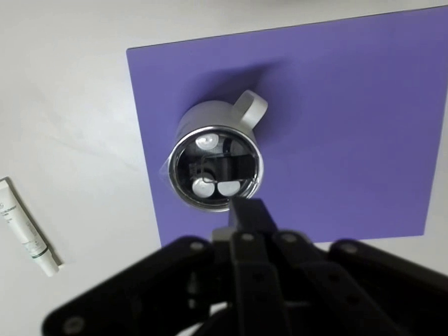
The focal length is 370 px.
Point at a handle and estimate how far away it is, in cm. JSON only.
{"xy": [250, 106], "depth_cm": 31.7}
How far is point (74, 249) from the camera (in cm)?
49.5
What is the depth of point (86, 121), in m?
0.416
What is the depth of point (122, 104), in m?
0.405
